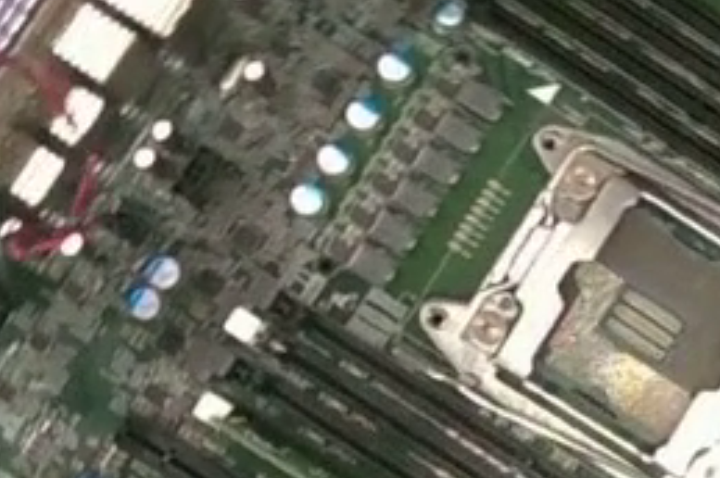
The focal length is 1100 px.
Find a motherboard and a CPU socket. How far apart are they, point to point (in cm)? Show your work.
Motherboard: pixel (524, 318), depth ≈ 28.9 cm
CPU socket: pixel (649, 320), depth ≈ 29.5 cm
Offset across the image ≈ 3.4 cm
Depth offset = 29.5 - 28.9 = 0.6 cm
Distance = √(offset across the image² + depth offset²) = √(3.4² + 0.6²) = 3.5 cm
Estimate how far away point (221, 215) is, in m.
0.29
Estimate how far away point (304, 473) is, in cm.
28.6
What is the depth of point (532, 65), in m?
0.30
